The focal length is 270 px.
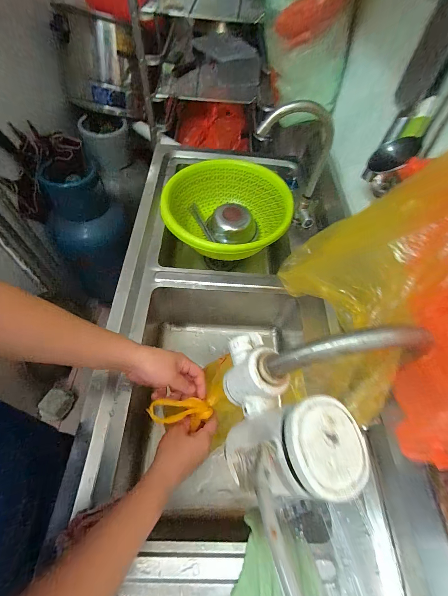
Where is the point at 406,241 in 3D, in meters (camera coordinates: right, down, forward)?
(0.166, -0.051, 0.241)

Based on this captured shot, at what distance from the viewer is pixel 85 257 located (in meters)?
1.134

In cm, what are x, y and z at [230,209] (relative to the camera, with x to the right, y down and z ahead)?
(1.9, -26.0, 77.7)

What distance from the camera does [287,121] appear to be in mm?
754

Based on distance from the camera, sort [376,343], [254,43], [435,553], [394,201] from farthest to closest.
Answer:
1. [254,43]
2. [435,553]
3. [394,201]
4. [376,343]

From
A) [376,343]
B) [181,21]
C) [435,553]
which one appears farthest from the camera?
[181,21]

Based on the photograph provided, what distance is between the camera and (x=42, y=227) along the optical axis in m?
1.034

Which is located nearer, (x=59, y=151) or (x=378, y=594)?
(x=378, y=594)

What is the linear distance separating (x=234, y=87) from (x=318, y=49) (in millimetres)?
505

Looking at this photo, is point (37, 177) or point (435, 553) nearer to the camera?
point (435, 553)

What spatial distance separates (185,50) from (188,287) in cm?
111.0

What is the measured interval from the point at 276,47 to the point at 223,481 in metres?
0.996

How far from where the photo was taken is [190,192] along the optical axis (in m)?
0.823

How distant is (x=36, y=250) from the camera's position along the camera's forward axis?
1.028m

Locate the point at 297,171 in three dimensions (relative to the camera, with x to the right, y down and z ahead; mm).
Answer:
(238, -414, 867)

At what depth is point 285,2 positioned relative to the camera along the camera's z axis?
56.4cm

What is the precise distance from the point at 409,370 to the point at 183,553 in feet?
1.214

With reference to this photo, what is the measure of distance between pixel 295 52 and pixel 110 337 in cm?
74.2

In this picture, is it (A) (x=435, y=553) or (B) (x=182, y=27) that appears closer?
(A) (x=435, y=553)

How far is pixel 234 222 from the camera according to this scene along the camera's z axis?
29.49 inches

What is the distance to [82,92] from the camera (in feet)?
3.692

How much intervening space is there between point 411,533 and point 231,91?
4.831ft

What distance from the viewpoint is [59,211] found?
3.376 feet
